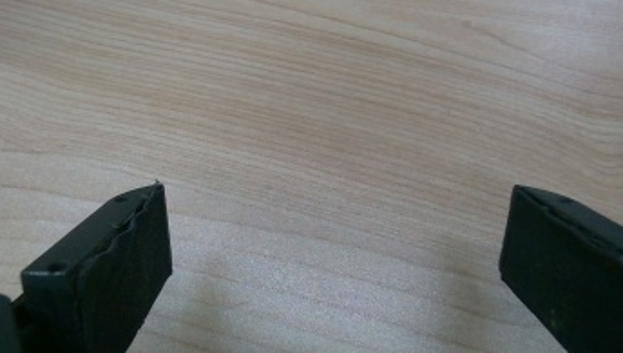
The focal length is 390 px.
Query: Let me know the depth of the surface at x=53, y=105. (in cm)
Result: Roughly 14.0 centimeters.
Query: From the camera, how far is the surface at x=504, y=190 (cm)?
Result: Roughly 12.5 centimeters.
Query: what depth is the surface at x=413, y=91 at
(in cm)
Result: Roughly 14.1 centimeters.
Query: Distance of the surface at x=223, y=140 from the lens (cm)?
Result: Roughly 13.3 centimeters.
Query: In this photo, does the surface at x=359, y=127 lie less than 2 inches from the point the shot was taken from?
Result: No.
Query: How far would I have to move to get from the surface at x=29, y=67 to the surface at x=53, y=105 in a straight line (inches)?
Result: Roughly 0.9 inches.
